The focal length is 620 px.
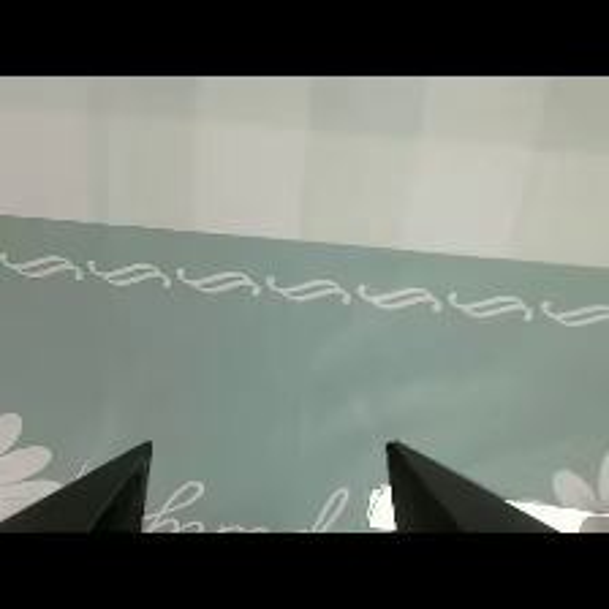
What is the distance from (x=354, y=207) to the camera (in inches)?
9.56

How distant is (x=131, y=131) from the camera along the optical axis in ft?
0.78

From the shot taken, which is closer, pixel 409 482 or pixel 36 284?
pixel 409 482

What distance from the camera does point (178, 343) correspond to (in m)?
0.27

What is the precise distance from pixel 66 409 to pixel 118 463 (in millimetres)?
120

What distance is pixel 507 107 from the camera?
22.8cm

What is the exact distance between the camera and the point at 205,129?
0.774 feet

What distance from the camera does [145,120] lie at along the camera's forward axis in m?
0.24

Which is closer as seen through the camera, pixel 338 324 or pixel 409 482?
pixel 409 482

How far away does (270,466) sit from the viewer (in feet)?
0.94

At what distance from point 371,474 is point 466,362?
0.07m

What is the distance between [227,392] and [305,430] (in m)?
0.04

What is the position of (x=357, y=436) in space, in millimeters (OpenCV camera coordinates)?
(42, 44, 278)

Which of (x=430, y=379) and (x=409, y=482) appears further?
(x=430, y=379)

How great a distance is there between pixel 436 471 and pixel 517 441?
12.3 centimetres

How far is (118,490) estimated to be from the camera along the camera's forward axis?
161 mm

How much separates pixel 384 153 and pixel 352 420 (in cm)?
11.4

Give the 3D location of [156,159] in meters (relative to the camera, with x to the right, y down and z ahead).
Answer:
(-0.042, -0.069, 0.241)

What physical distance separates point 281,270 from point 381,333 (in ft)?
0.16

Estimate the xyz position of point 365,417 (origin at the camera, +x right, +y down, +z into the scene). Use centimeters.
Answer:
(4.5, 3.5, 27.5)

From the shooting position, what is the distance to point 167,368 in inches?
10.75
